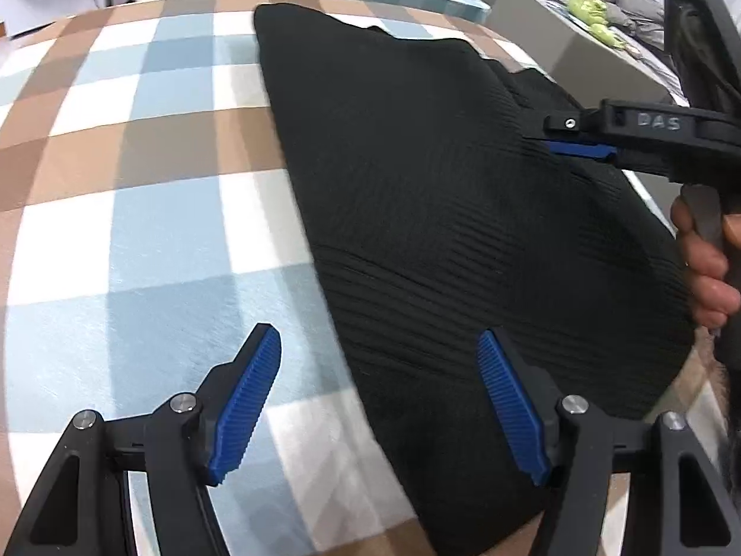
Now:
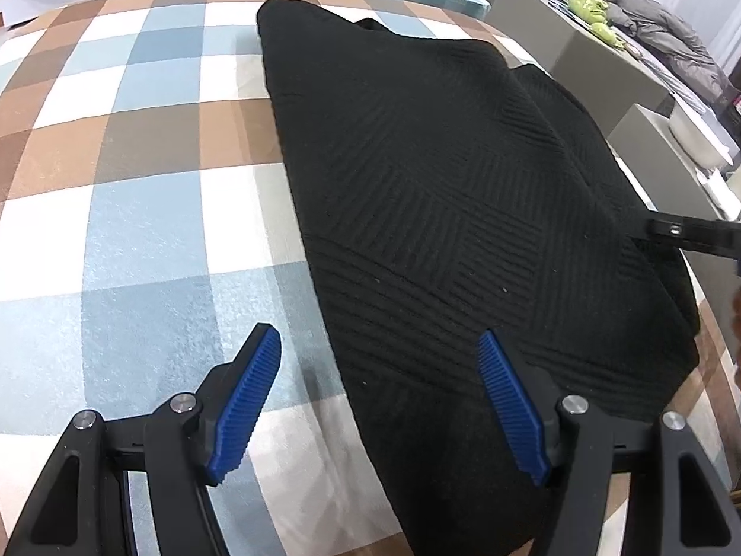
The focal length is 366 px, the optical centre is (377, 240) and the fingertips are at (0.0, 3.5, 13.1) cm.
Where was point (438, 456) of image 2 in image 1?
[448, 443]
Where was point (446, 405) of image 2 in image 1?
[447, 395]
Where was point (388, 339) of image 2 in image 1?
[389, 334]
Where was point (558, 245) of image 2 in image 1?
[552, 238]
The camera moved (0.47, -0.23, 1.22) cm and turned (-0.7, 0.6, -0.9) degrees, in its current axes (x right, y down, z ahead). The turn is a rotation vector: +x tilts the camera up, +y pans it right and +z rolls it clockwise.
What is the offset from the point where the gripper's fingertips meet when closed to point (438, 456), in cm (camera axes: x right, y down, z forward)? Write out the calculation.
Match in image 1: (448, 443)
Lens distortion: too large to triangulate
Depth by eye: about 13.6 cm
Right of the camera: about 2.6 cm
Down from the camera: about 9.3 cm
From the fingertips = (right, down, depth) - fingertips = (2.6, 9.3, 13.6) - (0.0, 3.5, 13.1) = (2.6, 5.8, 0.5) cm
Between the fingers? no
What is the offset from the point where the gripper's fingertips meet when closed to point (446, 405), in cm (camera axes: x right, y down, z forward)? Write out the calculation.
Match in image 1: (447, 395)
Lens distortion: too large to triangulate
Depth by eye: about 14.7 cm
Right of the camera: about 3.0 cm
Down from the camera: about 7.3 cm
From the fingertips = (right, down, depth) - fingertips = (3.0, 7.3, 14.7) - (0.0, 3.5, 13.1) = (3.0, 3.8, 1.6) cm
Between the fingers? no
